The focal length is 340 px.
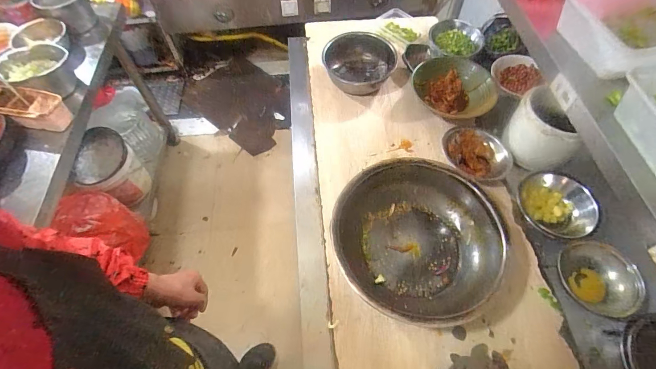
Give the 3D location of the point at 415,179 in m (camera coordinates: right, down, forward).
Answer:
(0.197, -0.012, 0.771)

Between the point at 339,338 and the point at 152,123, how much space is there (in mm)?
1466

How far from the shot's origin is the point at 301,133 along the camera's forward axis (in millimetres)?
935

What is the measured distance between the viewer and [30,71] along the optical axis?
102.5 centimetres

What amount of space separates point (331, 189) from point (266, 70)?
1.682 metres

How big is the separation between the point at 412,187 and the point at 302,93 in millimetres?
458

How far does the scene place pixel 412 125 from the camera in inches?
36.43

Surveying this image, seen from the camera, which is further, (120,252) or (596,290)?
(596,290)

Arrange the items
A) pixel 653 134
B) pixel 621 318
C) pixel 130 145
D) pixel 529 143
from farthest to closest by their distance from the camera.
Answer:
1. pixel 130 145
2. pixel 529 143
3. pixel 621 318
4. pixel 653 134

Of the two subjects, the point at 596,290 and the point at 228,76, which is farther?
the point at 228,76

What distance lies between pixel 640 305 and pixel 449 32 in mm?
867

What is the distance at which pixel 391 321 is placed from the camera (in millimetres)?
663

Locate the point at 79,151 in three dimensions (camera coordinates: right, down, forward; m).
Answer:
(-1.038, -0.137, 1.422)

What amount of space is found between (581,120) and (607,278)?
1.063 feet

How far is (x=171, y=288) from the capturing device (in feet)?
1.910

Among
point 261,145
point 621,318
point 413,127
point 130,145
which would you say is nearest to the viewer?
point 621,318

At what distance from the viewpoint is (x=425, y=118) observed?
93.4cm

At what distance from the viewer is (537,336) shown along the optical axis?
65.2 cm

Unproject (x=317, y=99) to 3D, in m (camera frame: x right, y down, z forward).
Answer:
(-0.030, -0.244, 0.979)

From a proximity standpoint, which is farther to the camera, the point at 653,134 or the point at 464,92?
the point at 464,92

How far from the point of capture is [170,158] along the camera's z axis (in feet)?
5.983

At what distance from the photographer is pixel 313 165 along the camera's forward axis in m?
0.892

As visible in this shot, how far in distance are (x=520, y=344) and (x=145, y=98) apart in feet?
5.884
